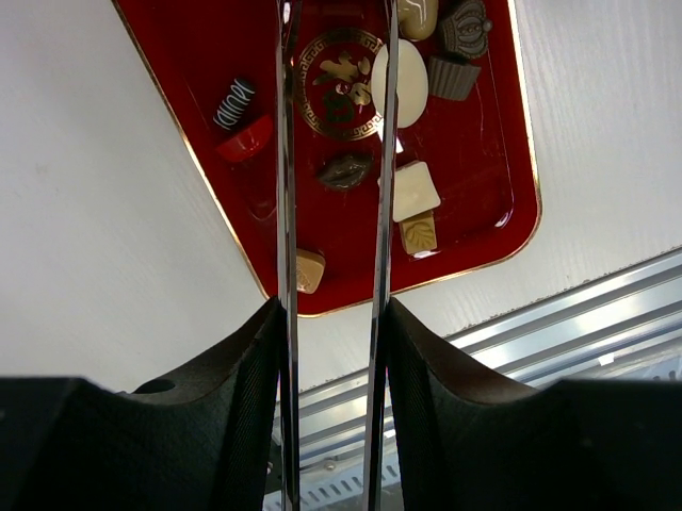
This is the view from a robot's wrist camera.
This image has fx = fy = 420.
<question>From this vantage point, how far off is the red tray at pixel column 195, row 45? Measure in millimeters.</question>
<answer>205</answer>
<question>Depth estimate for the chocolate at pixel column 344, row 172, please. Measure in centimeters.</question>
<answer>22.6</answer>
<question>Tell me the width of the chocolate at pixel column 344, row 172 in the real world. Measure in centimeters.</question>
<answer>1.8</answer>
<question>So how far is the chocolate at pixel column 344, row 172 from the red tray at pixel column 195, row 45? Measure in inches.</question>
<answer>3.8</answer>
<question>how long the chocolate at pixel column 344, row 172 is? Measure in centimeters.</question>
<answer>2.9</answer>
